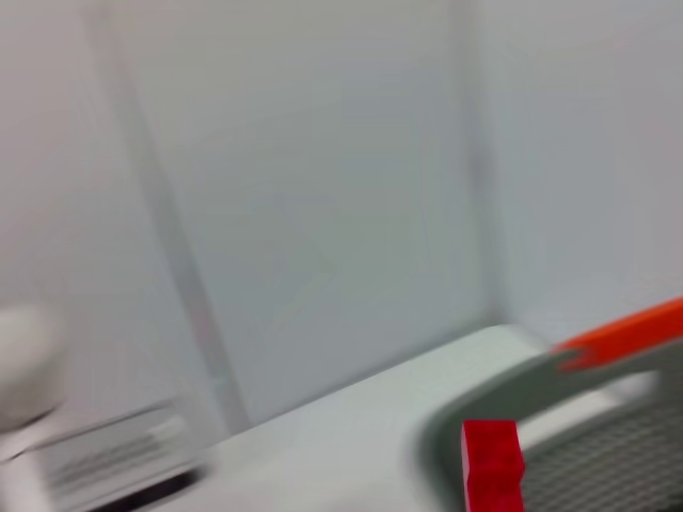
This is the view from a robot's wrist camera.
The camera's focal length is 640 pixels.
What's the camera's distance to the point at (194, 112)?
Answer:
62.2 centimeters.
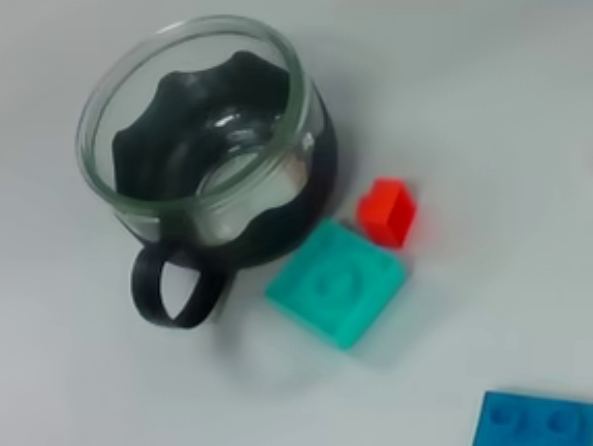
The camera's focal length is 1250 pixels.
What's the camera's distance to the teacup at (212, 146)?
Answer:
42.2 centimeters.
